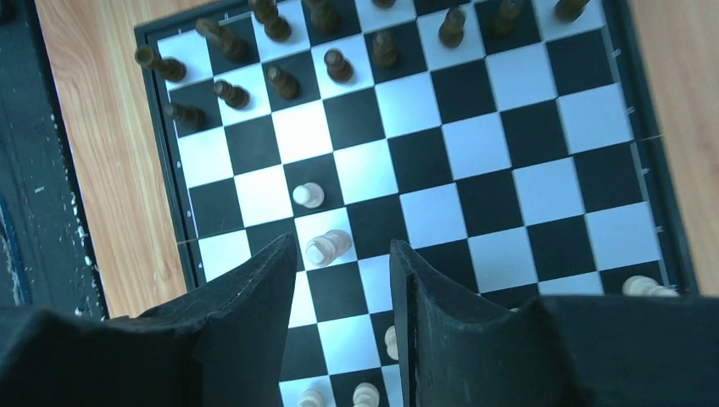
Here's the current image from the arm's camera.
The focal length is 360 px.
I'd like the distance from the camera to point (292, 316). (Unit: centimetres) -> 24.4cm
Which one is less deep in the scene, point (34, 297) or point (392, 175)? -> point (392, 175)
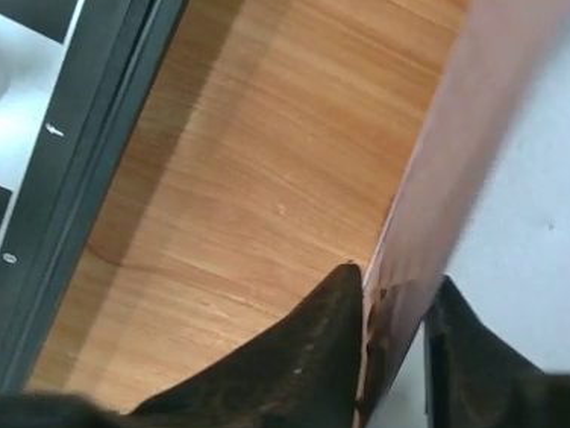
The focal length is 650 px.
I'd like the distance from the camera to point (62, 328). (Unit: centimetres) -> 19.6cm
